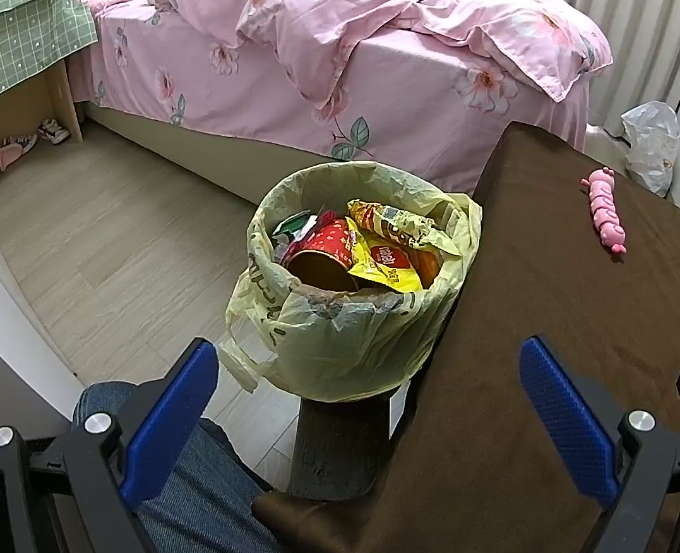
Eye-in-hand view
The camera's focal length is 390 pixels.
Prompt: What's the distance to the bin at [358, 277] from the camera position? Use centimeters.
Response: Its depth is about 35.4cm.

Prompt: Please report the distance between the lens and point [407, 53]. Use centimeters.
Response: The camera is 57.7cm from point [407, 53].

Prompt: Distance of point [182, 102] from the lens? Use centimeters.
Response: Close to 97.6cm.

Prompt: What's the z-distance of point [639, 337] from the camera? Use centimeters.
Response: It's 28.5cm away.

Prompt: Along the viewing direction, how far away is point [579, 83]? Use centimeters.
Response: About 52.1cm from the camera.

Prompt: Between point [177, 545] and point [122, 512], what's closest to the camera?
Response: Should be point [122, 512].

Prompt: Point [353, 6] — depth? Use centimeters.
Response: Point [353, 6] sits about 57.9cm away.

